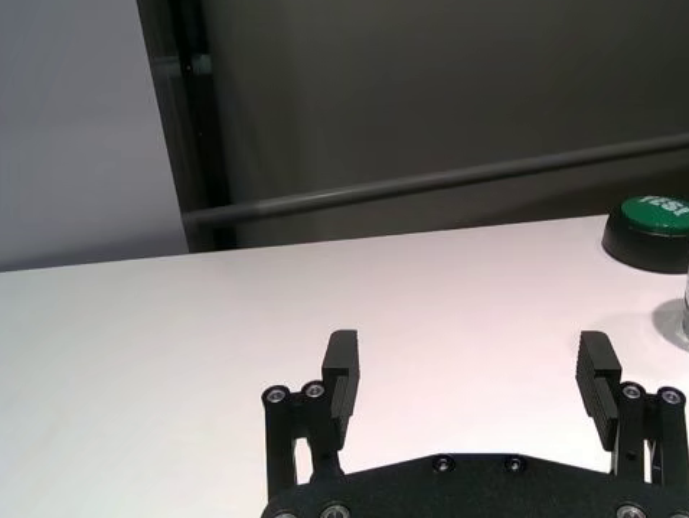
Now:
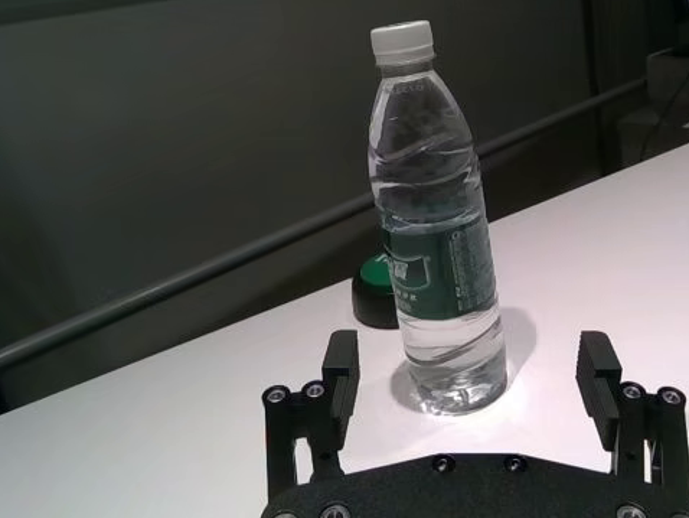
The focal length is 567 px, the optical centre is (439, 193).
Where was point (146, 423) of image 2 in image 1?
[407, 288]
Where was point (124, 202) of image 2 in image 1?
[366, 106]
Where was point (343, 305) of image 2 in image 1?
[591, 239]
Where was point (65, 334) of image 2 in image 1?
[311, 204]
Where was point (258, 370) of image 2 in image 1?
[509, 272]
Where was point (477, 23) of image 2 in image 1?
out of view
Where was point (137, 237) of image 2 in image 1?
[369, 140]
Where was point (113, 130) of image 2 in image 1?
[373, 37]
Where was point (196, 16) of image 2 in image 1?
out of view
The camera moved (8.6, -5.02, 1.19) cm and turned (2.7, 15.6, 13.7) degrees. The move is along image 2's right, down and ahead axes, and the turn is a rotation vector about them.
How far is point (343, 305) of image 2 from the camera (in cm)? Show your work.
In image 1: (591, 239)
Lens distortion: small
Corrected for the turn = (591, 239) rotated by (-2.7, -15.6, -13.7) degrees = (444, 246)
Shift in x = 444 - 343 = 101 px
Pixels from centre = 444 - 439 = 5 px
Depth = (focal length × move right - pixels from centre × move ahead) / shift = (567 × 8.6 - 5 × 1.19) / 101 = (4876.2 - 5.95) / 101 = 4870.25 / 101 = 48.2 cm
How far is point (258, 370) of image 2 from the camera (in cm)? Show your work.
In image 1: (509, 272)
Lens distortion: small
Corrected for the turn = (509, 272) rotated by (-2.7, -15.6, -13.7) degrees = (375, 299)
Shift in x = 375 - 258 = 117 px
Pixels from centre = 375 - 439 = -64 px
Depth = (focal length × move right - pixels from centre × move ahead) / shift = (567 × 8.6 - (-64) × 1.19) / 117 = (4876.2 - (-76.16)) / 117 = 4952.36 / 117 = 42.3 cm
